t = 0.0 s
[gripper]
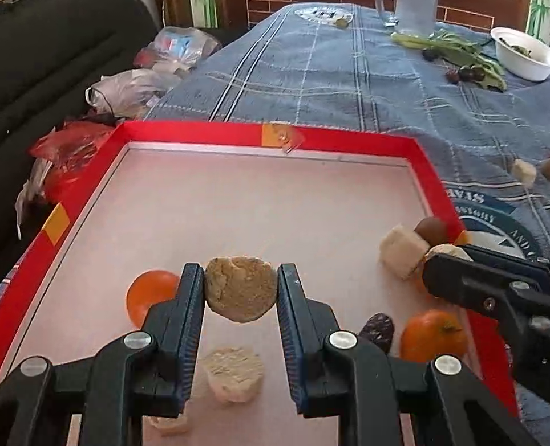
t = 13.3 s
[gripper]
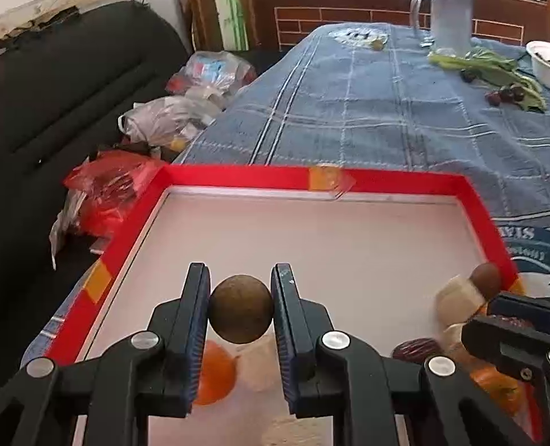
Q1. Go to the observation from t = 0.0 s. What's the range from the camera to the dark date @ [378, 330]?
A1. 16.0 cm

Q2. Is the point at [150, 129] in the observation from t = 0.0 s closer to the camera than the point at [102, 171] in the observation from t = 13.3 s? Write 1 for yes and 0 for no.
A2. 1

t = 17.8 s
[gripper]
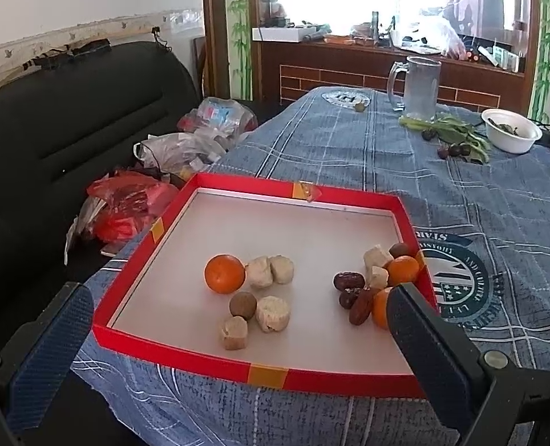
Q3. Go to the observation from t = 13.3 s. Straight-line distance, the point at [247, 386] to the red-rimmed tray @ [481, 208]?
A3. 20.3 cm

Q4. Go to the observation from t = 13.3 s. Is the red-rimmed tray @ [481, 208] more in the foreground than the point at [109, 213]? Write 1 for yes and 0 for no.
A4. 1

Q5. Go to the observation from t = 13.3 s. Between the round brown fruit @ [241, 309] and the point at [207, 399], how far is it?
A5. 7.5 cm

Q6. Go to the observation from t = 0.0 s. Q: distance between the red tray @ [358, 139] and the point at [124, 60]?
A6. 103.3 cm

